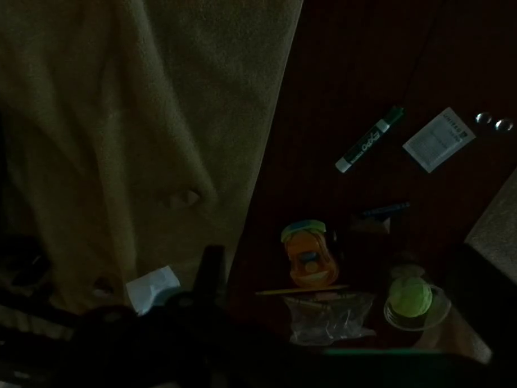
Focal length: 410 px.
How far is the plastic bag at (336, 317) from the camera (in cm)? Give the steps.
Actual span ≈ 13.7 cm
Endpoints: (292, 323), (367, 313)
Span in the image = sqrt((367 - 292)^2 + (323 - 313)^2) = 76 px
Distance = focal length * actual span / span in the image = 410 * 13.7 / 76 = 73.9 cm
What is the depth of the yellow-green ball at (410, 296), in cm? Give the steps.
Actual span ≈ 6.1 cm
Endpoints: (410, 276), (410, 317)
Span in the image = 317 - 276 = 41 px
Distance = focal length * actual span / span in the image = 410 * 6.1 / 41 = 61.0 cm
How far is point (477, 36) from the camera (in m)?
0.52
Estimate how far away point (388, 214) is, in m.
0.65
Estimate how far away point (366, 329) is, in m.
0.73
